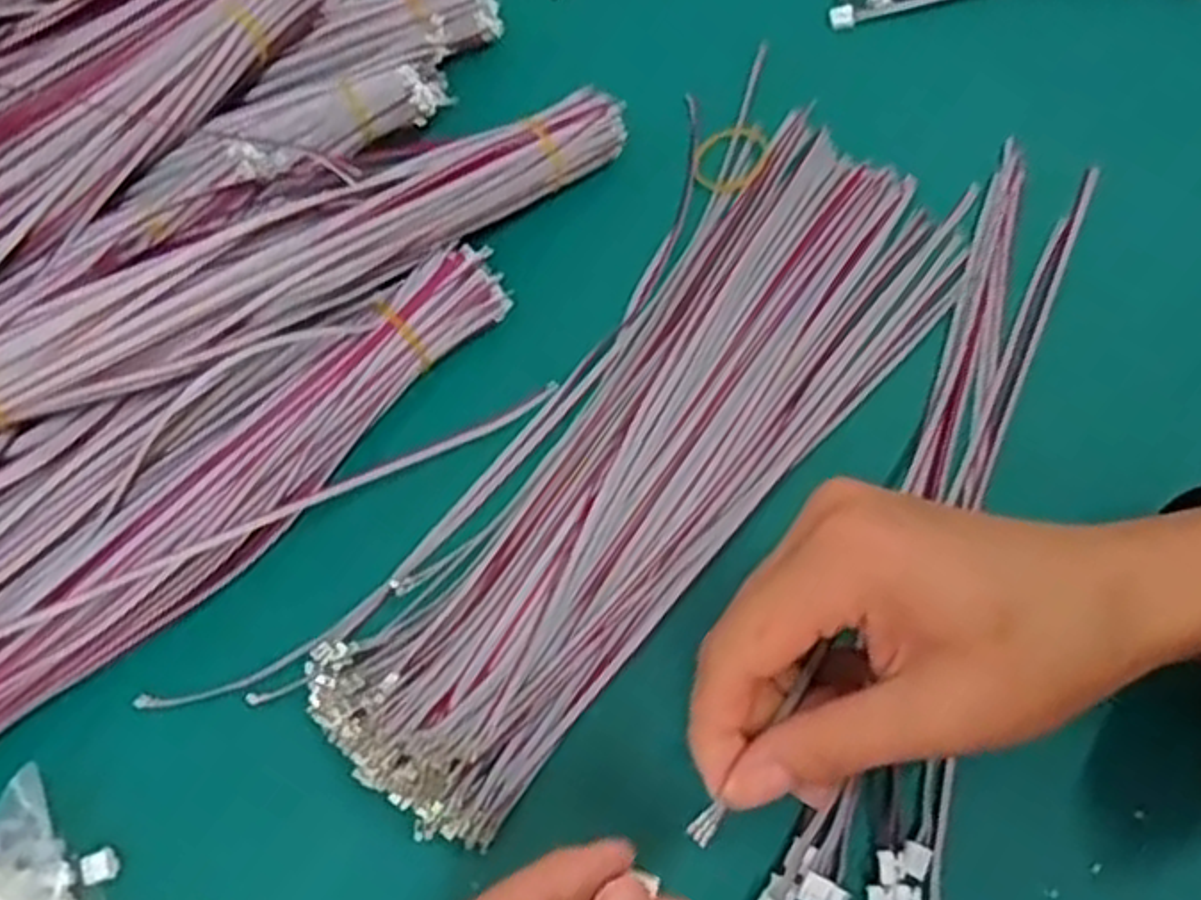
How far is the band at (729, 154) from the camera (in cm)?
46.4
